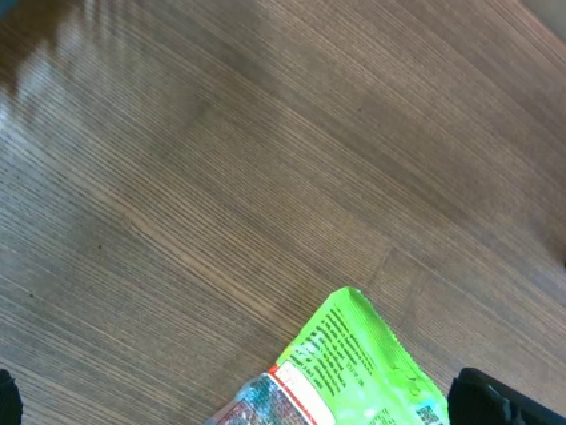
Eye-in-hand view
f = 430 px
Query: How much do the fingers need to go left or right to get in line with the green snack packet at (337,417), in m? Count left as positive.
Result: -0.061
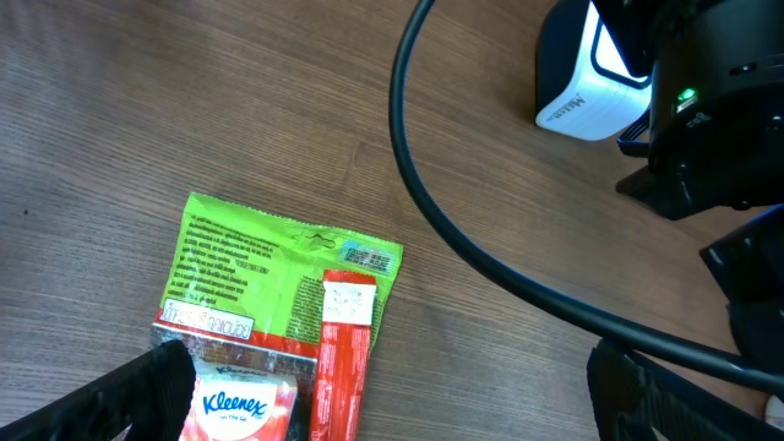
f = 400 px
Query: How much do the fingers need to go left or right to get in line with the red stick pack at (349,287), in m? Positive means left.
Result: 0.026
